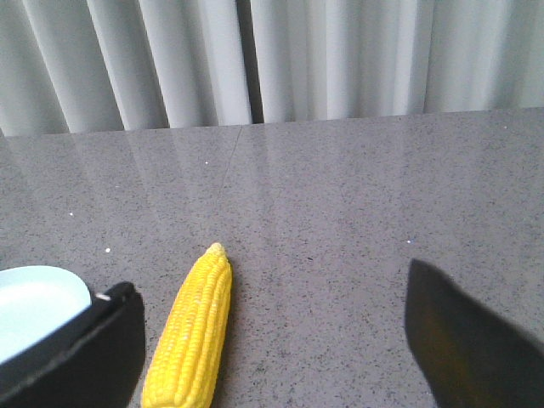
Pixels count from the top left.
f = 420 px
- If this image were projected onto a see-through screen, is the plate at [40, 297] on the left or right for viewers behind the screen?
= right
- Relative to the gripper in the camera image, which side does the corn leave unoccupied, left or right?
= right
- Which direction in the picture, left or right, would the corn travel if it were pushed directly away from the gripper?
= left
